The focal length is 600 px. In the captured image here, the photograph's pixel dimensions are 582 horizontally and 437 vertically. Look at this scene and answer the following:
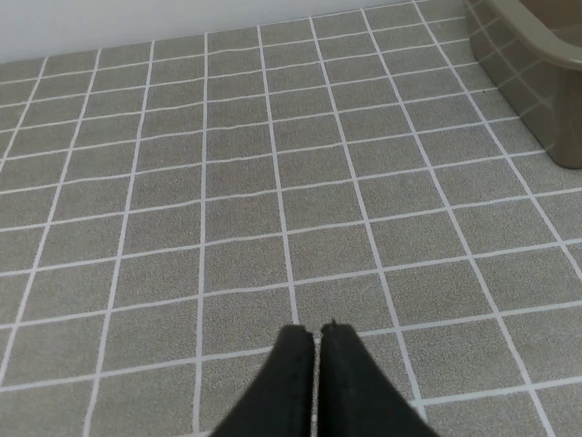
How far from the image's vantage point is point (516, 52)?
378mm

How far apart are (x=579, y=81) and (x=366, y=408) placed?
11.60 inches

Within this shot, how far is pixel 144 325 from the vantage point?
0.324m

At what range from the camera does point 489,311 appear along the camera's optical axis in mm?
301

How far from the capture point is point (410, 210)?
36.4 centimetres

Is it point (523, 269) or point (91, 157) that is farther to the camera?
point (91, 157)

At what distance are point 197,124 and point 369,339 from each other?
0.247 metres

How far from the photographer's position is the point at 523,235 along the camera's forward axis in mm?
338

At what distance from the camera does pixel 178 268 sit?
13.90 inches

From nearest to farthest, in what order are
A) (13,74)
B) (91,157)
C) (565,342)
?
(565,342), (91,157), (13,74)

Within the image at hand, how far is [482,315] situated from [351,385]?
0.749ft

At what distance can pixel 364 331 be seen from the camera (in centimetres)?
30.1

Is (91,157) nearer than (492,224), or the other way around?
(492,224)

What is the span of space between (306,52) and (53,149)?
9.10 inches

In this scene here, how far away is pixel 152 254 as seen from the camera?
36.4 centimetres

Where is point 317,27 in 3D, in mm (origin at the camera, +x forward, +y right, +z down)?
(575, 26, -183)

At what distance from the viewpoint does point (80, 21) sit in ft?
1.933

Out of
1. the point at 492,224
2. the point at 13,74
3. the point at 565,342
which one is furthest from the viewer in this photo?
the point at 13,74

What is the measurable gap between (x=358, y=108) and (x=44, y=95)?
0.914ft

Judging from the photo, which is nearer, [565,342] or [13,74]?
[565,342]

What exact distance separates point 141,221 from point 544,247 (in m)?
0.245

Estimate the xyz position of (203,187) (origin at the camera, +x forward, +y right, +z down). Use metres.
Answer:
(0.408, -0.060, -0.021)

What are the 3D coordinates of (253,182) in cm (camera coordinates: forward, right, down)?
(40.5, -2.5, -2.4)
